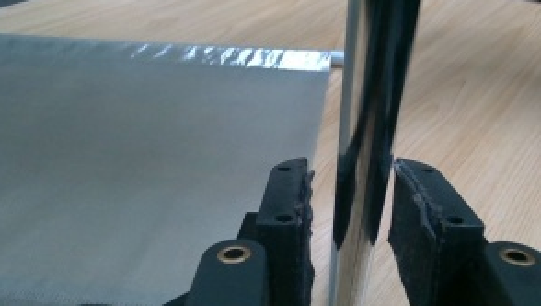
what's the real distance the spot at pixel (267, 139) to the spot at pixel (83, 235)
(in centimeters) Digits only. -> 12.4
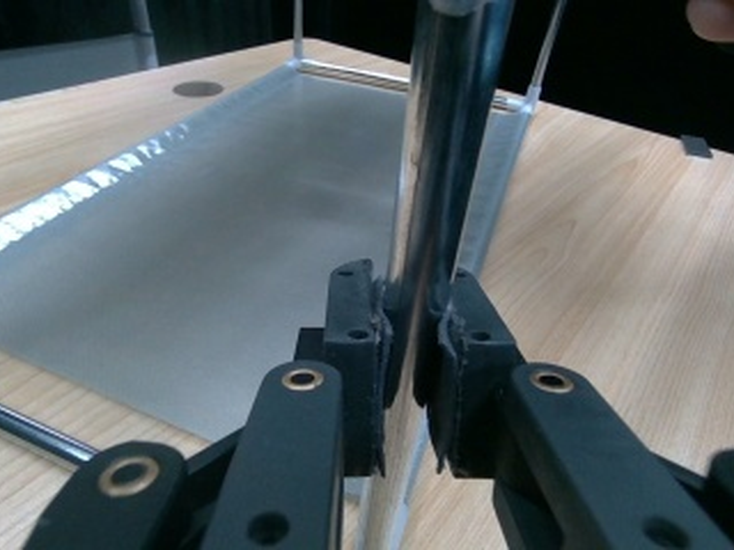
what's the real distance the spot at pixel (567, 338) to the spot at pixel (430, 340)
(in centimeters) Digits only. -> 19.2
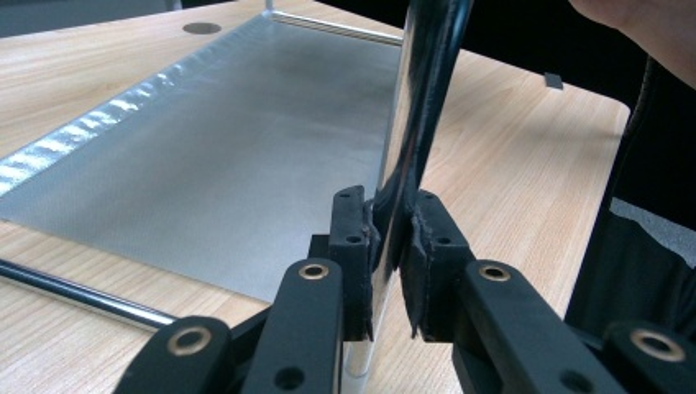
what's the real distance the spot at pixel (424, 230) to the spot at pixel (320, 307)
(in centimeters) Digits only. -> 3.3
